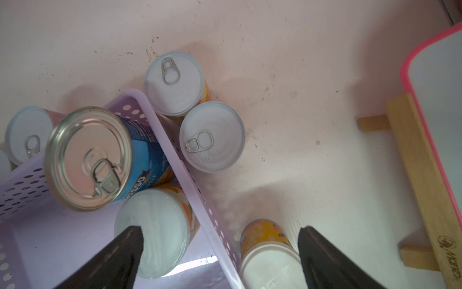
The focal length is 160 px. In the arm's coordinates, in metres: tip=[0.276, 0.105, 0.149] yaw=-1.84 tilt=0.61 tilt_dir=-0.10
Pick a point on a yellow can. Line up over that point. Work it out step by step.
Yellow can: pixel (177, 89)
Going straight down, the gripper lands at: (236, 195)
Error right in the picture ≈ -0.066 m
Error up in the picture ≈ 0.124 m
Picture right, in the arm's axes = (cos(yaw), sin(yaw)) = (cos(-1.84), sin(-1.84)) = (-0.266, -0.964)
Picture up, in the arm's axes = (-sin(yaw), cos(yaw)) = (0.964, -0.266)
Move = error right × picture right + error up × picture up = -0.066 × (-0.266, -0.964) + 0.124 × (0.964, -0.266) = (0.137, 0.031) m
New position = tip + move = (0.276, 0.105) + (0.137, 0.031) = (0.413, 0.136) m
Length of the move = √(0.137² + 0.031²) = 0.140 m
Already lined up (within 0.02 m)? 0.140 ≥ 0.02, so no
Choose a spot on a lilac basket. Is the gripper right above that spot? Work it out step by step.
Lilac basket: pixel (52, 238)
Going straight down, the gripper lands at: (236, 195)
Error right in the picture ≈ -0.296 m
Error up in the picture ≈ -0.069 m
Picture right, in the arm's axes = (cos(yaw), sin(yaw)) = (cos(-1.84), sin(-1.84)) = (-0.266, -0.964)
Picture up, in the arm's axes = (-sin(yaw), cos(yaw)) = (0.964, -0.266)
Move = error right × picture right + error up × picture up = -0.296 × (-0.266, -0.964) + (-0.069) × (0.964, -0.266) = (0.012, 0.304) m
New position = tip + move = (0.276, 0.105) + (0.012, 0.304) = (0.288, 0.409) m
Length of the move = √(0.012² + 0.304²) = 0.304 m
Lined up (within 0.02 m)? 0.304 ≥ 0.02, so no
